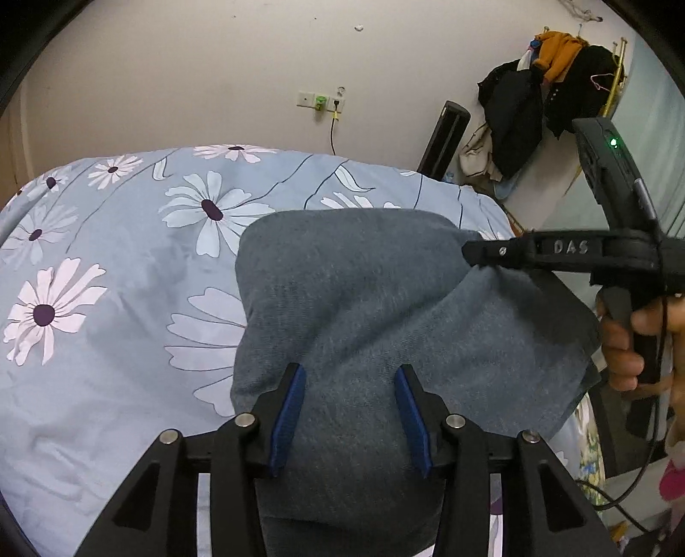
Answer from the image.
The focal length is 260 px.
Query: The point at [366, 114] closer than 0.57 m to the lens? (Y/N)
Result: N
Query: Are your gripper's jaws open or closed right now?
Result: Open
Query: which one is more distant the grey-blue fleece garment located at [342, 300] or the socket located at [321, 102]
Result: the socket
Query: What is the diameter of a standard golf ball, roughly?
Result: About 43 mm
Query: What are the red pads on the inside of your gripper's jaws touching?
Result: The pads on my gripper's jaws are blue, not red, and they are by the grey cloth.
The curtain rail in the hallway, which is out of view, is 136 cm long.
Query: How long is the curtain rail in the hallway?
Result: 136 cm
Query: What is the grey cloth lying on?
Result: The grey cloth is lying on a bed cover with a flower pattern.
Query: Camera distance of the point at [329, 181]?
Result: approx. 0.441 m
